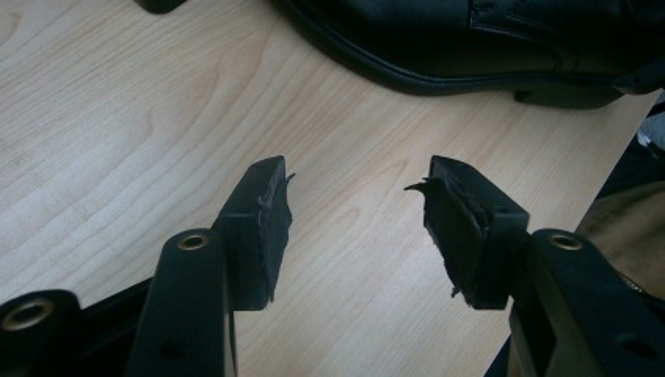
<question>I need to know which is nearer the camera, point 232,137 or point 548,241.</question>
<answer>point 548,241</answer>
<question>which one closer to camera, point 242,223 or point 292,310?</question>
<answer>point 242,223</answer>
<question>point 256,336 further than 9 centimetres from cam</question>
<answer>yes</answer>
